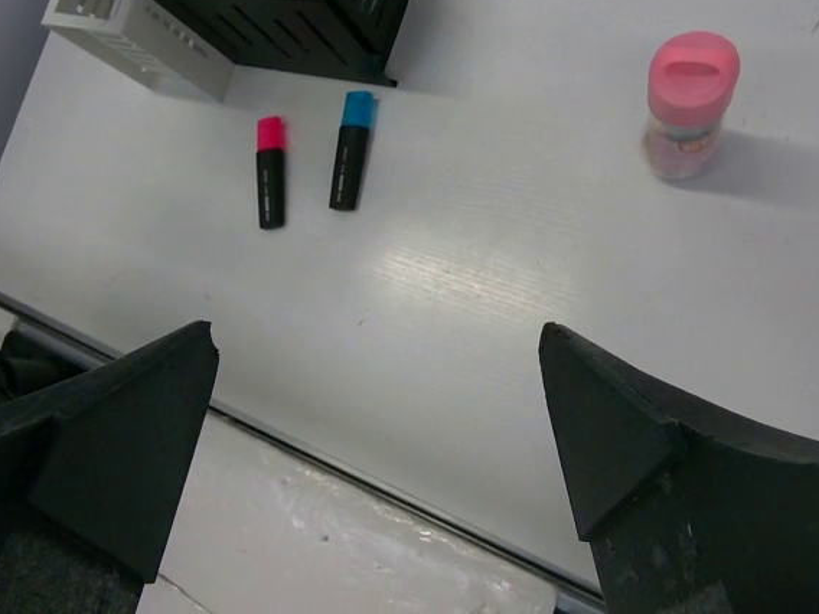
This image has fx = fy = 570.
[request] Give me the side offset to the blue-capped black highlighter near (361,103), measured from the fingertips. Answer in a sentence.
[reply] The side-to-side move that centers the gripper on the blue-capped black highlighter near (361,103) is 28 mm left.
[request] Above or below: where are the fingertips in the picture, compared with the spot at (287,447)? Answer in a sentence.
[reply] In the picture, the fingertips are above the spot at (287,447).
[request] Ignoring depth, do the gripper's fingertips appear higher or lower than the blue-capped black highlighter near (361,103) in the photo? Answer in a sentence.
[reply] The gripper's fingertips are lower in the photo.
